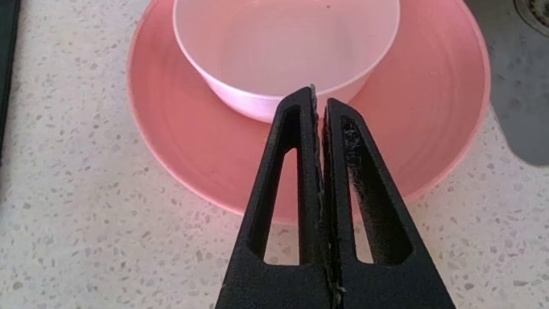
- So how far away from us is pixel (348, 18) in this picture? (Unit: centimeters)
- 29.5 cm.
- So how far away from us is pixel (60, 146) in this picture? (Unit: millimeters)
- 277 mm.
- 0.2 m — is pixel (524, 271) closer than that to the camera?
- No.
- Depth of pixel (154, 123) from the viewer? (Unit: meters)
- 0.259 m.
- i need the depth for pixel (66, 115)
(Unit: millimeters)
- 285 mm.
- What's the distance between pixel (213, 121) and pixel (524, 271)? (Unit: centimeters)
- 16.9 cm.
